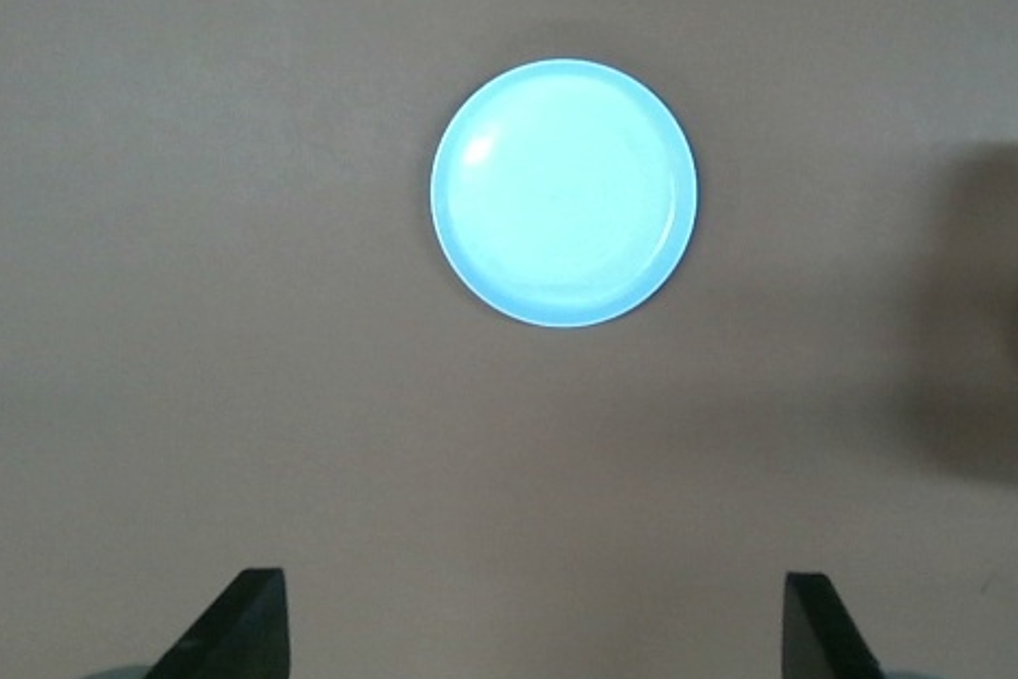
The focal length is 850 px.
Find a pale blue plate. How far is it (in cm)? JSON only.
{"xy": [566, 196], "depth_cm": 60.2}
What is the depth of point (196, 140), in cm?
59.3
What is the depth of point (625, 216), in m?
0.605
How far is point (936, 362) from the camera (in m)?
0.636
